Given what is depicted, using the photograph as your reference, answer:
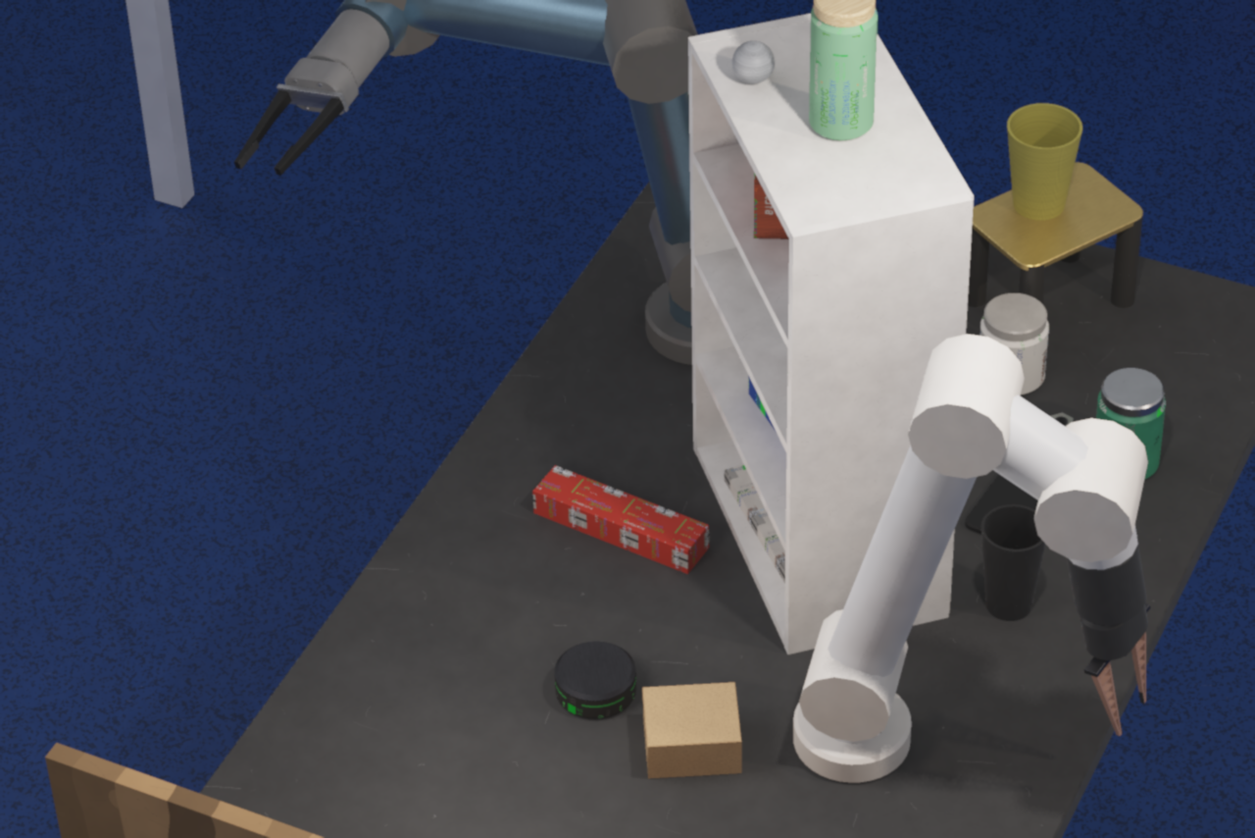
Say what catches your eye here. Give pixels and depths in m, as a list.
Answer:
- ball (753,62): 3.445 m

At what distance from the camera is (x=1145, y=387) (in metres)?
3.809

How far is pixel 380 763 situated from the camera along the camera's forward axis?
357.8 centimetres

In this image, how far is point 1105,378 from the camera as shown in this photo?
382.2cm

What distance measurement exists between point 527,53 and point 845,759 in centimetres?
250.1

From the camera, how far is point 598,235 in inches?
214.38

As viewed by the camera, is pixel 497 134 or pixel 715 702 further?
pixel 497 134

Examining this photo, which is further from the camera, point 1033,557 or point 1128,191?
point 1128,191

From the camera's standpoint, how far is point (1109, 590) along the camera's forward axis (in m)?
3.299

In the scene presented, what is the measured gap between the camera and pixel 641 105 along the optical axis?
3.797 m

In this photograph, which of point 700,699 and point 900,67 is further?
point 900,67

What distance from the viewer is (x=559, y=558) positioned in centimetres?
379.4

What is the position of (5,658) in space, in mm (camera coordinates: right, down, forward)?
(-857, 330, 4797)

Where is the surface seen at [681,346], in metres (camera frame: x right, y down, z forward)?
(0.063, -0.083, 4.003)

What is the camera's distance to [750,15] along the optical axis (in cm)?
586.8

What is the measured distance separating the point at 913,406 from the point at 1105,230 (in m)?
0.592

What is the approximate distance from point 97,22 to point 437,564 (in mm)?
2365

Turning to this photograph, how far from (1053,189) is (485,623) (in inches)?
32.73
